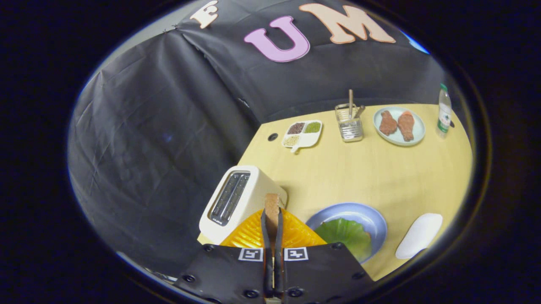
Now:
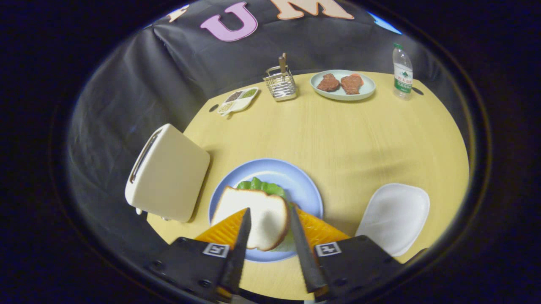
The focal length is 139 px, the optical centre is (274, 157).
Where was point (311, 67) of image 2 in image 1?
[362, 95]
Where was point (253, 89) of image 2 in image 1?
[316, 123]
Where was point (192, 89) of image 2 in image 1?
[242, 111]
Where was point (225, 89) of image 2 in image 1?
[278, 114]
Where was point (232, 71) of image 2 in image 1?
[285, 96]
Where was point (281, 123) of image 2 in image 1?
[354, 167]
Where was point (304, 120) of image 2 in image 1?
[372, 164]
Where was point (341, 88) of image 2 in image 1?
[398, 130]
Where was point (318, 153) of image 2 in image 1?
[385, 197]
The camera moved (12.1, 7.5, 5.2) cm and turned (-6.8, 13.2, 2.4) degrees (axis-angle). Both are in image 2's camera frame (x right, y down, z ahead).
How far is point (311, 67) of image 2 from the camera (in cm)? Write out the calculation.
In image 1: (362, 95)
Lens distortion: too large to triangulate
Depth by eye ≈ 51.4 cm
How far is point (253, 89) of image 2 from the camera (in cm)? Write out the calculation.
In image 1: (316, 123)
Lens distortion: too large to triangulate
Depth by eye ≈ 48.3 cm
